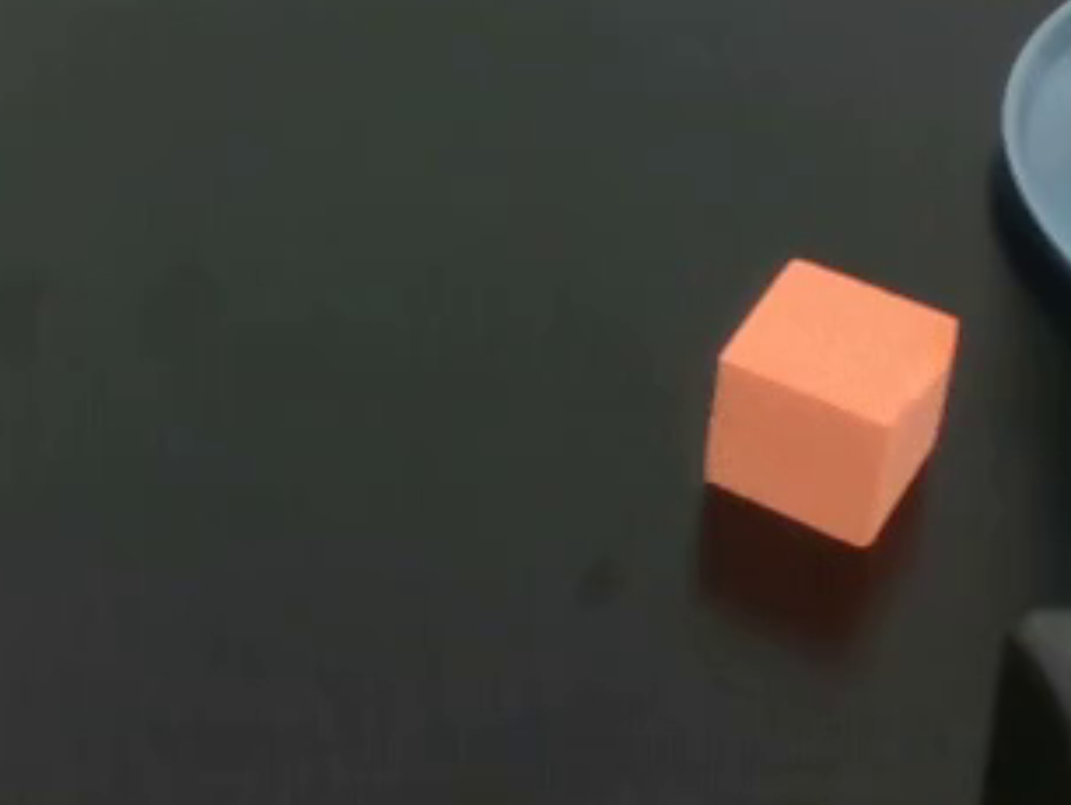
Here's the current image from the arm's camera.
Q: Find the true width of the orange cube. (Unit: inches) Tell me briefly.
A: Just about 1.8 inches.
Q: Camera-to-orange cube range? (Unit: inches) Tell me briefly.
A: Roughly 15.4 inches from the viewpoint.
